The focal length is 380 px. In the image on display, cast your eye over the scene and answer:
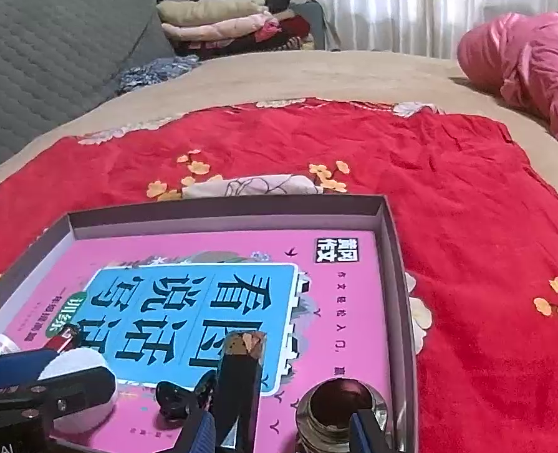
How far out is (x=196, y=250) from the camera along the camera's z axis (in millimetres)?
304

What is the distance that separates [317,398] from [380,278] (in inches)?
5.06

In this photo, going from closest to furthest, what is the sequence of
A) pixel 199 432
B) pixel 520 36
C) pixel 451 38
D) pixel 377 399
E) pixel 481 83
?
pixel 199 432, pixel 377 399, pixel 520 36, pixel 481 83, pixel 451 38

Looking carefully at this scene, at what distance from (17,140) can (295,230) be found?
918mm

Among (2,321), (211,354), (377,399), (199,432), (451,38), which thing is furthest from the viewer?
(451,38)

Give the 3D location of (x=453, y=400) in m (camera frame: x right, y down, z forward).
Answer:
(0.091, 0.085, 0.169)

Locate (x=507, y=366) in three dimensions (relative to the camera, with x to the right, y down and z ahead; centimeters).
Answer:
(13.1, 7.2, 18.1)

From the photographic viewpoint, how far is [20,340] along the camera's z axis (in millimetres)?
232

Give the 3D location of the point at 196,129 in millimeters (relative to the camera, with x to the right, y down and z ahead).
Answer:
(-126, -155, 576)

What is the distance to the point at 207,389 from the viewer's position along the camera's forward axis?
0.563 ft

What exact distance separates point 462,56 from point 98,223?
99.6 cm

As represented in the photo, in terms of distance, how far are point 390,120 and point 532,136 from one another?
0.906 feet

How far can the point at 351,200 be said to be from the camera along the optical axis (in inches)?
11.82

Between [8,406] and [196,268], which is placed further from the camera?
[196,268]

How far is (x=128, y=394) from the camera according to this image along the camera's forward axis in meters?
0.185

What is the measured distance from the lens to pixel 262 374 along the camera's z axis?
7.45 inches

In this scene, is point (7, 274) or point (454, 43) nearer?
point (7, 274)

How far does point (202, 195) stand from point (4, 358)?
238 mm

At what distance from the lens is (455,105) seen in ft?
2.350

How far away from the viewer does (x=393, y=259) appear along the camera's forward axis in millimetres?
237

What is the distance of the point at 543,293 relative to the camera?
9.00 inches

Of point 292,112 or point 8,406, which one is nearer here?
point 8,406

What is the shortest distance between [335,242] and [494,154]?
0.983 feet
